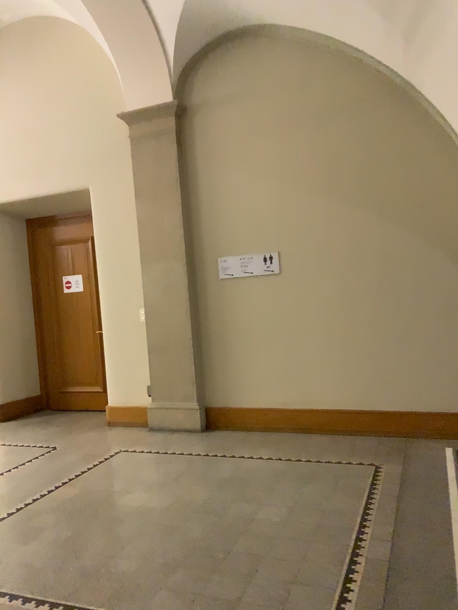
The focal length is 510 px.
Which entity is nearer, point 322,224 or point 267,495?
point 267,495

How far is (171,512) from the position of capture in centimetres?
323

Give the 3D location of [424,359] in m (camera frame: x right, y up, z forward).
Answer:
(1.70, -0.53, 4.39)

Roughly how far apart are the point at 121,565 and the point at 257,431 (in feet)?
7.82

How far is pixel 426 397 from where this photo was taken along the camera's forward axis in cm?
439

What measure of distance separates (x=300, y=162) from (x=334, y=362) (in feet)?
6.20

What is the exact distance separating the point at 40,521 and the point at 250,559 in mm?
1434

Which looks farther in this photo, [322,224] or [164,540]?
[322,224]

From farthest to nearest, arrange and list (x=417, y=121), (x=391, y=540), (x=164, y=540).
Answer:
1. (x=417, y=121)
2. (x=164, y=540)
3. (x=391, y=540)

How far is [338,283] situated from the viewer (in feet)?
15.3

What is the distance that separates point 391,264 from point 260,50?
237cm

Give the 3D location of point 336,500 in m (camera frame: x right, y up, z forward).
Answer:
(0.69, -1.29, 3.23)

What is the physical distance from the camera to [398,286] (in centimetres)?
445

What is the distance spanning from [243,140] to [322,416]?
2.75 meters

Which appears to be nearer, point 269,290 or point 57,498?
point 57,498

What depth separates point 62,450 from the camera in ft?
15.4

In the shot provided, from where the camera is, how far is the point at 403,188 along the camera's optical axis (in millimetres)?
4395

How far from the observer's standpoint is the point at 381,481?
11.3ft

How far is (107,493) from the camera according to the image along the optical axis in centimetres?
360

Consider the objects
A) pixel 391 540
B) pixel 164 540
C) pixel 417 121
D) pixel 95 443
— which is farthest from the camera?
pixel 95 443

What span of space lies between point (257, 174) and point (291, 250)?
81 cm

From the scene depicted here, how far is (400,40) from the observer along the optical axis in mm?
3475

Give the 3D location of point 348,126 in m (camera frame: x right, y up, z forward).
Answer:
(1.08, 1.55, 4.55)
